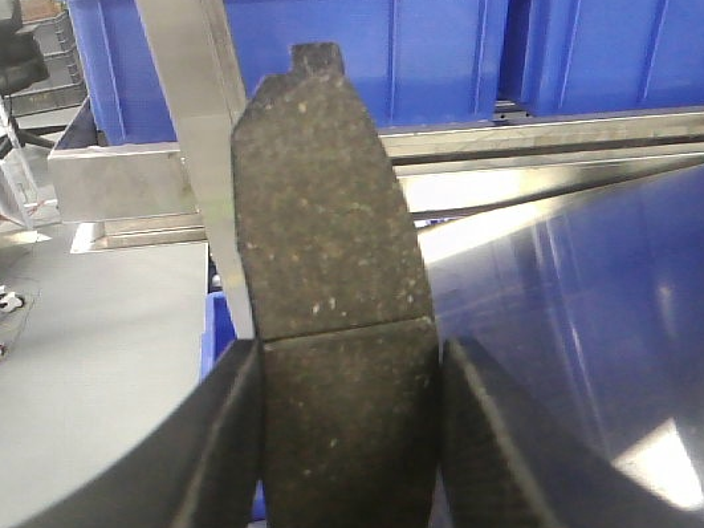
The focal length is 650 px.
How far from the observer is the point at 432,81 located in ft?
2.327

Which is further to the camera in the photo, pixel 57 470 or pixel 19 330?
pixel 19 330

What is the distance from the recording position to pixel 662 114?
2.227 ft

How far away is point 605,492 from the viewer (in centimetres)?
7.3

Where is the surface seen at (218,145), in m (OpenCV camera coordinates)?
(-0.115, -0.102, 0.556)

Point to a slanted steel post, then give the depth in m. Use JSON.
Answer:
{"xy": [187, 88], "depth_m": 0.527}

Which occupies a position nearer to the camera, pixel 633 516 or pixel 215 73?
pixel 633 516

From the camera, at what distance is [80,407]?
1.716 meters

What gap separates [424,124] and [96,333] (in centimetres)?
154.4

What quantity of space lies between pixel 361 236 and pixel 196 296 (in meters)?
2.023

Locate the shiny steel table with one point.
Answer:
(637, 273)

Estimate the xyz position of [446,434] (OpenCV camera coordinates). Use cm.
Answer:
(1.6, 2.9, 11.4)

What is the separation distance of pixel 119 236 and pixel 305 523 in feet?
1.930

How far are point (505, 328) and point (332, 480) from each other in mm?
371

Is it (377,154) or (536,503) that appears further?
(377,154)

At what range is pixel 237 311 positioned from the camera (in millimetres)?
634

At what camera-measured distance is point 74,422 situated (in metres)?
1.676

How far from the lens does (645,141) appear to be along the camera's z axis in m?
0.691

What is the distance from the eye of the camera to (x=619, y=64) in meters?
0.697
